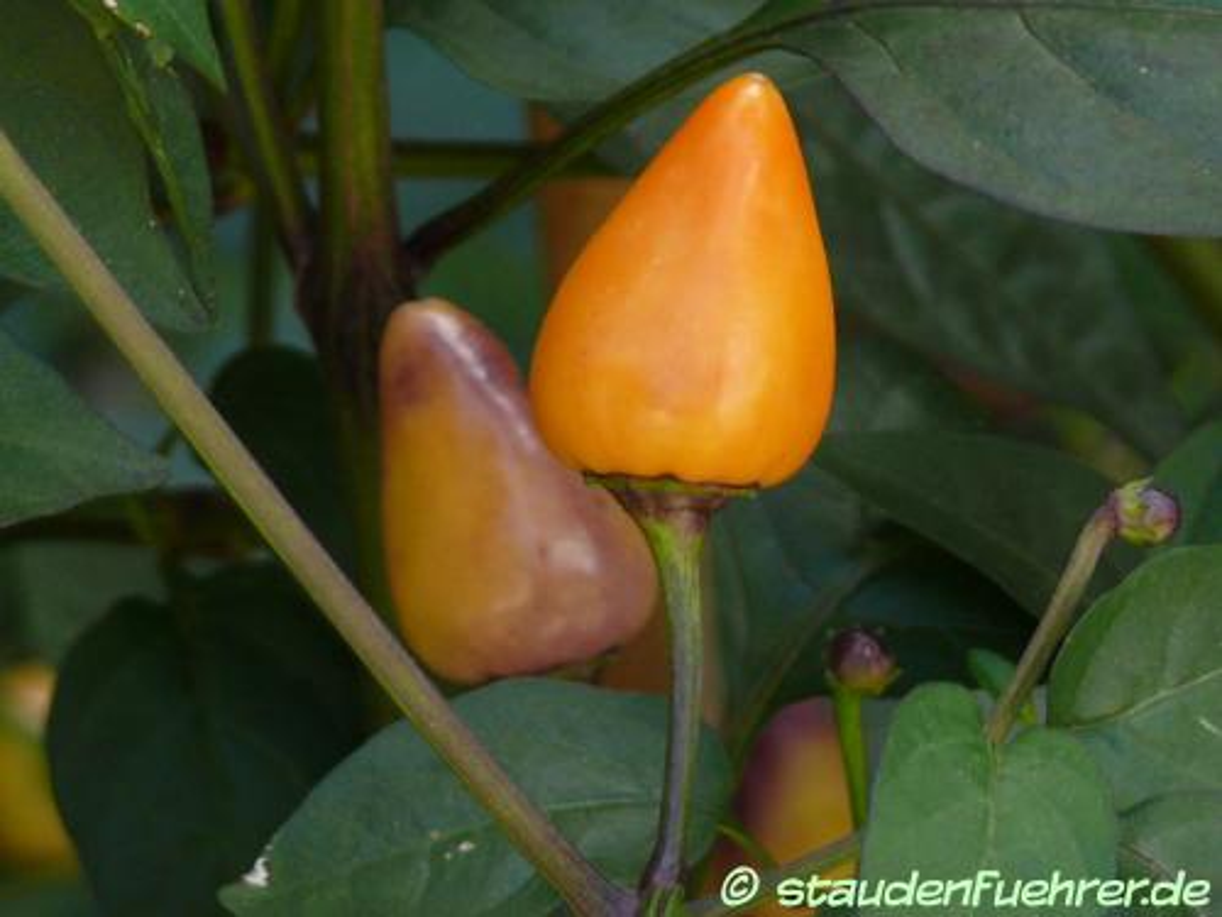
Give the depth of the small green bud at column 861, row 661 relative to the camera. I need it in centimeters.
25.0

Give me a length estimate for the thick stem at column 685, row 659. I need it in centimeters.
2.5

